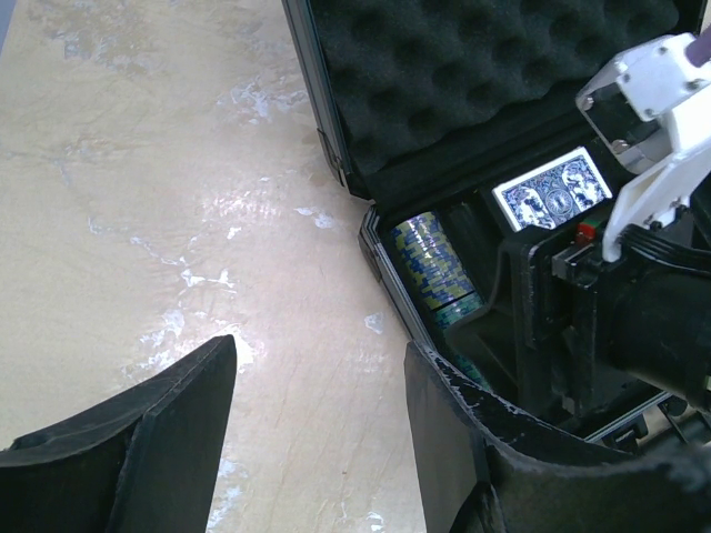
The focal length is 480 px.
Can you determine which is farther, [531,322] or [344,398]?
[344,398]

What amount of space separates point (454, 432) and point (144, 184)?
1.203 feet

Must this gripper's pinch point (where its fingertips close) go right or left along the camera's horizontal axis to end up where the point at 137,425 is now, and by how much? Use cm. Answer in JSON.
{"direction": "left", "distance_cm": 2.6}

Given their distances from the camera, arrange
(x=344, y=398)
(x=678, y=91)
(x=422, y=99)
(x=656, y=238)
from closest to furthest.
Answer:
(x=678, y=91)
(x=656, y=238)
(x=422, y=99)
(x=344, y=398)

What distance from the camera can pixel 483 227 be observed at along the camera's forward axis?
15.23 inches

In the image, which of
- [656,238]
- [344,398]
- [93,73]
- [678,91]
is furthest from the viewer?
[93,73]

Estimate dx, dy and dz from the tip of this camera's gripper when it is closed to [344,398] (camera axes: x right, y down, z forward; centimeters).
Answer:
(0.3, 7.5, 21.6)

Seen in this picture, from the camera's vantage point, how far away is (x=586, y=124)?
0.39 meters

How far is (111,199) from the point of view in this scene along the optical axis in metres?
0.38

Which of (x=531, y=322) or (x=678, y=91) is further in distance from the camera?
(x=531, y=322)

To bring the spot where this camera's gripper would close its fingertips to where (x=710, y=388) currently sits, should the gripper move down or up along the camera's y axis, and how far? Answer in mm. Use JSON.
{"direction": "down", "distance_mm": 20}

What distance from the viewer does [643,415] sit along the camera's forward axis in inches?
14.59

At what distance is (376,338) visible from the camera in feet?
1.23

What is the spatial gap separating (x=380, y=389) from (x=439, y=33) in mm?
255

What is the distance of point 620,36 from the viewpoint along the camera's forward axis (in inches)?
14.98

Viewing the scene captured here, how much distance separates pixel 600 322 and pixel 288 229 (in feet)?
0.82

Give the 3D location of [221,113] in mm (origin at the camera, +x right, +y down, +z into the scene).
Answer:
(-114, -130, 404)

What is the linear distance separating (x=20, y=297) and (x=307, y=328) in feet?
0.72

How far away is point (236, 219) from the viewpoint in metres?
0.39

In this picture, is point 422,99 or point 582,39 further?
point 582,39

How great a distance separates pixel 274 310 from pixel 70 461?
316 mm

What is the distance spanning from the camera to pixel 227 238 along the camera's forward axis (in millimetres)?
381

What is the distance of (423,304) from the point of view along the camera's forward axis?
0.35m

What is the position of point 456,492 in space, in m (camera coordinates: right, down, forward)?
(0.017, 0.039, 0.083)

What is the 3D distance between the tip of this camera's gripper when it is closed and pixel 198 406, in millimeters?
49

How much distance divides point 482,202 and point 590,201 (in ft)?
0.29

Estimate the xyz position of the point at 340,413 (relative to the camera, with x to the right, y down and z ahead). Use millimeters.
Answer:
(-12, 111, 361)
